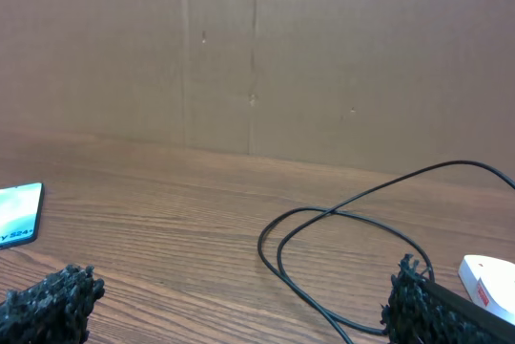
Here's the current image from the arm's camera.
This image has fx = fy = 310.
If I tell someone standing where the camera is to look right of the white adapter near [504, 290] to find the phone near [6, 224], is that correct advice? no
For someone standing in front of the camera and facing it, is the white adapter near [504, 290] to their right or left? left
